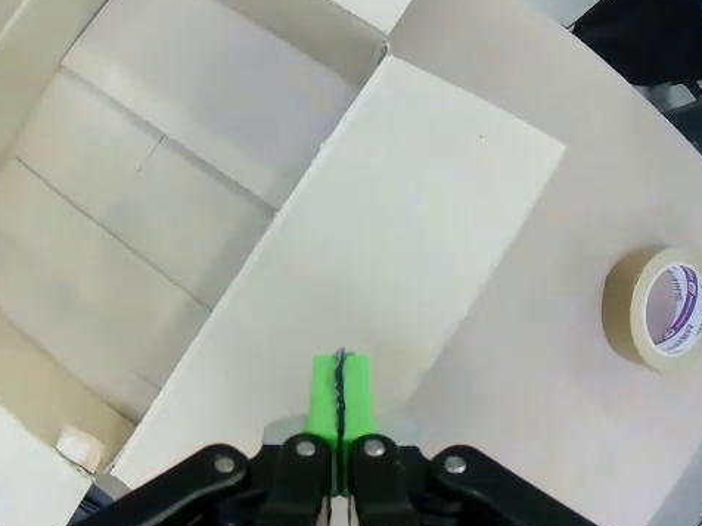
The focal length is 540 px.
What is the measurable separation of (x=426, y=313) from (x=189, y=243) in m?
0.209

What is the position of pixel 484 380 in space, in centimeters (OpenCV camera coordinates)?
(11.5, 10.0, 44.1)

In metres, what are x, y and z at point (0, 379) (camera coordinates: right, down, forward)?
(-0.259, 0.091, 0.335)

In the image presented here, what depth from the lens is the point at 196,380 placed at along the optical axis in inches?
12.66

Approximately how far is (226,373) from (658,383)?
1.326 feet

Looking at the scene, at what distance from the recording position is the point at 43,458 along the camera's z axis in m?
0.309

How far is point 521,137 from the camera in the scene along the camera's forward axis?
0.305 meters

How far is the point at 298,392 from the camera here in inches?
12.52

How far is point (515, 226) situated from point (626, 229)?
215mm

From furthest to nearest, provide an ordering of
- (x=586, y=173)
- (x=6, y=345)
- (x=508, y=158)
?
1. (x=586, y=173)
2. (x=6, y=345)
3. (x=508, y=158)

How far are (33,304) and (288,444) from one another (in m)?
0.401

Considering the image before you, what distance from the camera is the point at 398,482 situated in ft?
0.313

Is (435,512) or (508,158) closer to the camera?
(435,512)

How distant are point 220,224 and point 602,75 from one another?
1.228ft

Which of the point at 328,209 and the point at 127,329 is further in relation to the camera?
the point at 127,329

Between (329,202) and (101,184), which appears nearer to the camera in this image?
(329,202)

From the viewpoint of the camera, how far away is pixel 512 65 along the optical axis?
441mm

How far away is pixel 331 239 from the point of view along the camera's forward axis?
0.322 meters

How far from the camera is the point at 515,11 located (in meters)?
0.442

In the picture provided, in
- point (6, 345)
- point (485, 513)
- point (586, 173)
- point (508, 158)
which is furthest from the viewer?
point (586, 173)

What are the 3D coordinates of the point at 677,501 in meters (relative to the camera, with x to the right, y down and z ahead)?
(1.011, 0.726, 1.304)

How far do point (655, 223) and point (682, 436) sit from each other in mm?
221

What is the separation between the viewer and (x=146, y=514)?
86 mm
